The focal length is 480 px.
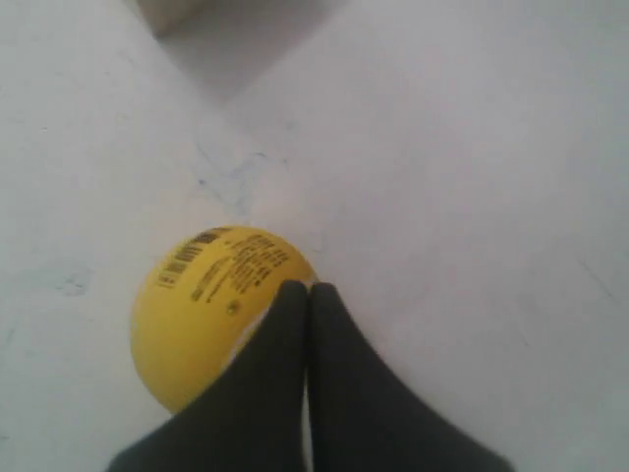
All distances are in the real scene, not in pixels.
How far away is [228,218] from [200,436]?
116 millimetres

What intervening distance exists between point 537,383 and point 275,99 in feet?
0.479

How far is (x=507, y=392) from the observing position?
0.184 m

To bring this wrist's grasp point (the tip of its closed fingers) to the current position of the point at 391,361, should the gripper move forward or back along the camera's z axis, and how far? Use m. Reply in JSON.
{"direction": "forward", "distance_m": 0.060}

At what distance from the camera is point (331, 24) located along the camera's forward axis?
188mm

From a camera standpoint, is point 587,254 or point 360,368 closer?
point 360,368

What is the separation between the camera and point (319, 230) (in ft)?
0.594

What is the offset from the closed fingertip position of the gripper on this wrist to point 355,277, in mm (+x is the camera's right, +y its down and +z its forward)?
(16, -9, 61)

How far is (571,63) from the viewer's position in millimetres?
197

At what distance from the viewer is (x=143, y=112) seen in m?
0.177

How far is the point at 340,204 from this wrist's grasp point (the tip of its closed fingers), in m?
0.073

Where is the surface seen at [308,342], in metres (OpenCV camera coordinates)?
(-0.001, 0.026, 0.101)

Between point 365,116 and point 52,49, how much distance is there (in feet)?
0.381

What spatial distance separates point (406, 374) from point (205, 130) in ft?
0.384

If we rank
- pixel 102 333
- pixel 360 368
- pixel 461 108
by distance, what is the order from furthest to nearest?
pixel 461 108 > pixel 102 333 > pixel 360 368

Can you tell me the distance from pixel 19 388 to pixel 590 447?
208 mm

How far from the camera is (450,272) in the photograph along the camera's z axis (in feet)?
0.607

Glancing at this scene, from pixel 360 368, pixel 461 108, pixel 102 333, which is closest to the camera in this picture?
pixel 360 368

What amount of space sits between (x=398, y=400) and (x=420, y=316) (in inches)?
4.34

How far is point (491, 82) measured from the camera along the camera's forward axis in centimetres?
19.3

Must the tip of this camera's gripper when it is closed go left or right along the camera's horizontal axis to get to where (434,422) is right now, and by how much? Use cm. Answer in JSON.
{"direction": "right", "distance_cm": 1.8}

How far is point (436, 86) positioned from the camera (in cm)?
19.0

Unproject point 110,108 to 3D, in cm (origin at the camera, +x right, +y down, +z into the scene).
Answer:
(-7.3, -3.9, 17.6)

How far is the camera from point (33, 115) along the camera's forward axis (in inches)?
6.83

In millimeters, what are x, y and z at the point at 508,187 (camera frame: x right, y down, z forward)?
(76, -11, 190)
